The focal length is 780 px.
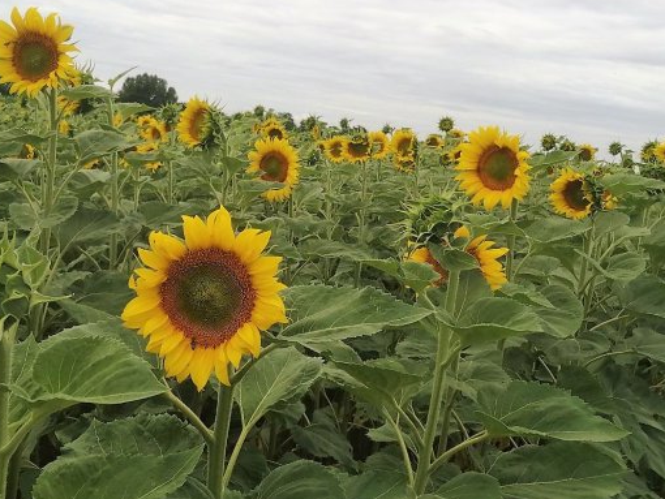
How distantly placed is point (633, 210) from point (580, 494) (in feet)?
12.9

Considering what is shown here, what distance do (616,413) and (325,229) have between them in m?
2.28

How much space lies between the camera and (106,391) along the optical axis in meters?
1.24

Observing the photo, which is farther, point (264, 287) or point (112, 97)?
point (112, 97)

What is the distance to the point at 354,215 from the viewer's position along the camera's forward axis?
6.29 m

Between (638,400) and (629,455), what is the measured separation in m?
0.56

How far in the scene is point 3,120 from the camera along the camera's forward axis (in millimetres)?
8793

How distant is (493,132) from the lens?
398cm

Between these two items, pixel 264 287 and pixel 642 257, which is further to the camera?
pixel 642 257

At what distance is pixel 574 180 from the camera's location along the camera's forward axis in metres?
4.35

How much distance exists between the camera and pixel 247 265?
1719 millimetres

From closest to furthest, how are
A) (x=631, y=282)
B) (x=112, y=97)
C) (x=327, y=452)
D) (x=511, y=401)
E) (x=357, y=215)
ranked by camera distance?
(x=511, y=401) < (x=327, y=452) < (x=631, y=282) < (x=112, y=97) < (x=357, y=215)

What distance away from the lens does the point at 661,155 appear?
22.6ft

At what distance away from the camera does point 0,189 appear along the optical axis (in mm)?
3390

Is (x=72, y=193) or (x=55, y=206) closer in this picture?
(x=55, y=206)

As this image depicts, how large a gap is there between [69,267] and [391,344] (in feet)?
5.31

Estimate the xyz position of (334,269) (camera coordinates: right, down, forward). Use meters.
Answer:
(0.01, 0.13, 5.20)

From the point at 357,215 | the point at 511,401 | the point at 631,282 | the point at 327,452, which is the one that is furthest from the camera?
the point at 357,215

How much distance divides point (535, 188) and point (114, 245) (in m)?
4.82

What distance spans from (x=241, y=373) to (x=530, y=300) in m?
1.18

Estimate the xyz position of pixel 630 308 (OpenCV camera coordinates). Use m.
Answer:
(1.32, 0.26, 3.56)

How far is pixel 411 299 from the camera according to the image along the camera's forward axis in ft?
14.3

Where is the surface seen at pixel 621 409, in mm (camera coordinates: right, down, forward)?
(1102, 613, 3069)
